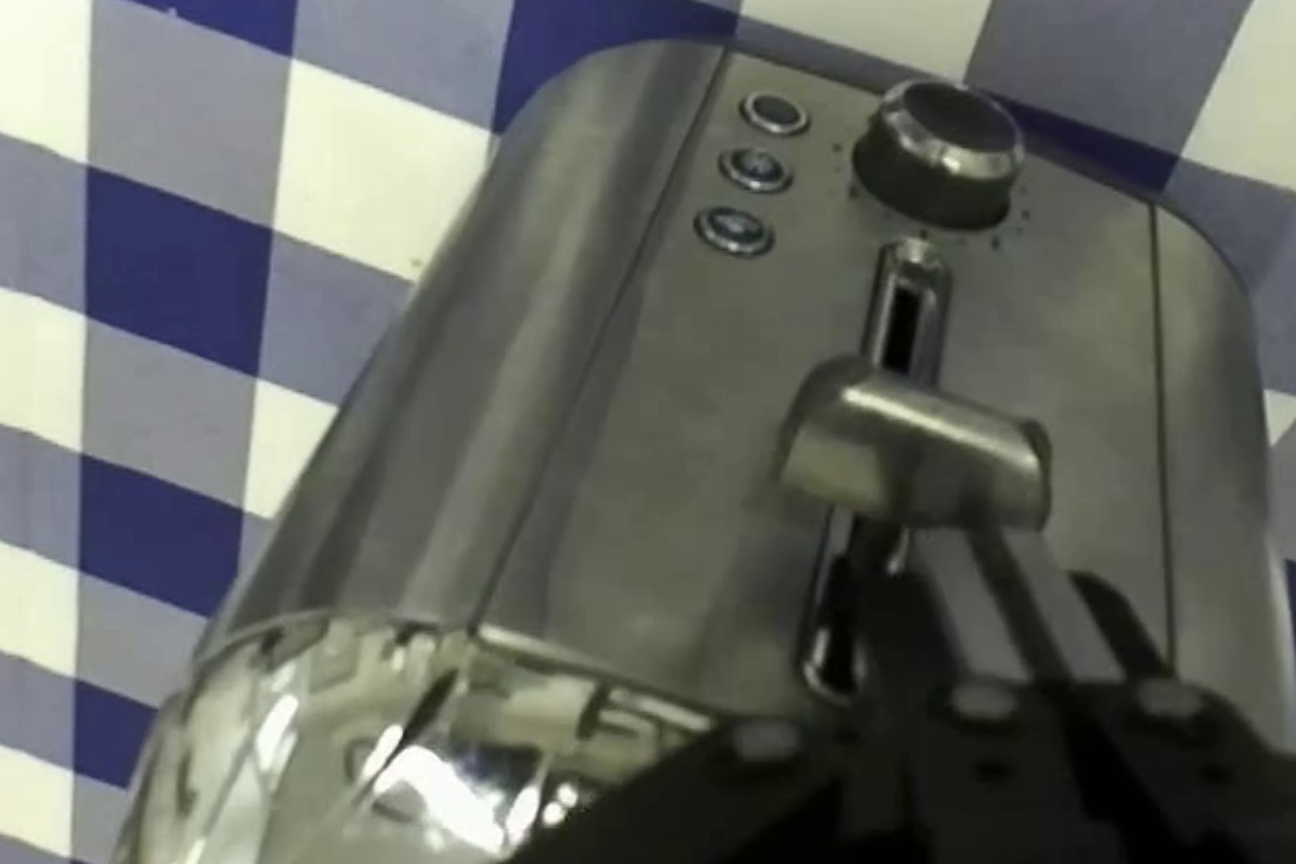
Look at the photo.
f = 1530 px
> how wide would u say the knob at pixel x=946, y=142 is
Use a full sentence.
The knob at pixel x=946, y=142 is approximately 2.6 cm in width.
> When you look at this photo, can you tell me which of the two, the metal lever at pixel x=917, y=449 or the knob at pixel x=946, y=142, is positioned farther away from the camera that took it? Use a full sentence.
Between the metal lever at pixel x=917, y=449 and the knob at pixel x=946, y=142, the object deeper in the scene is the knob.
